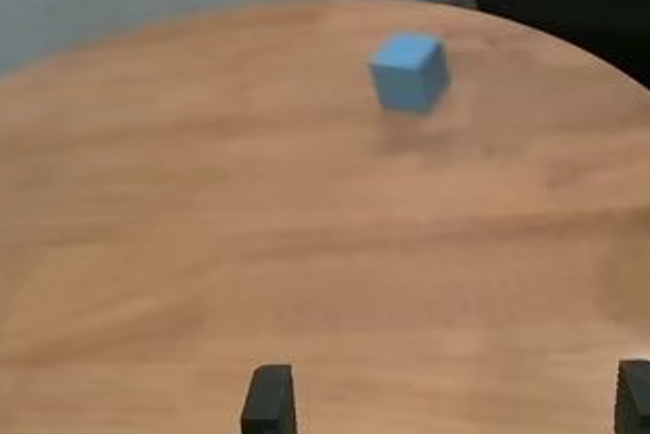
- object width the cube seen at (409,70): 41mm
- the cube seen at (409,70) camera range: 429mm
